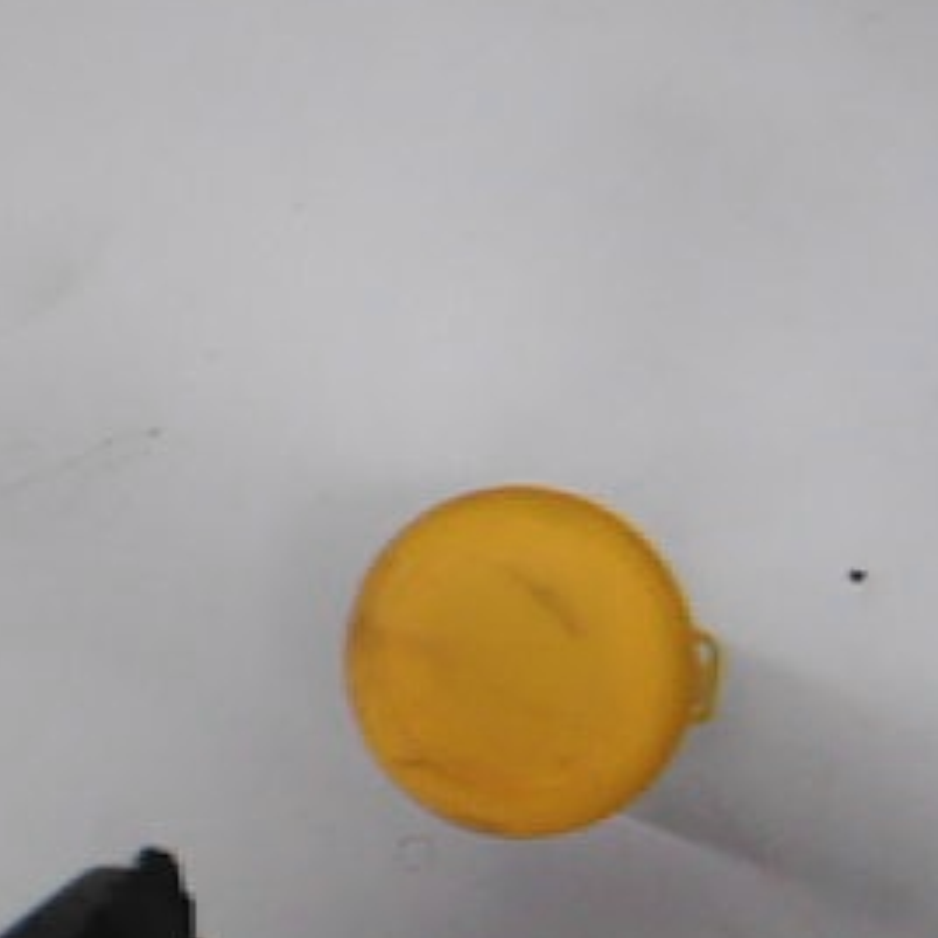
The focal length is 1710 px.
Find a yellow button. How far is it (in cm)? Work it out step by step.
Pixel: (530, 666)
Endpoints: (397, 537), (647, 787)
Size in the image = sqrt((647 - 397)**2 + (787 - 537)**2) = 354 px
Physical size ~ 3.8 cm
Depth = focal length * physical size / size in the image = 1710 * 3.8 / 354 = 18.4 cm
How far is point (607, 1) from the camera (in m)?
0.267
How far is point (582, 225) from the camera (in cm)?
26.3
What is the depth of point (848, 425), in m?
0.263
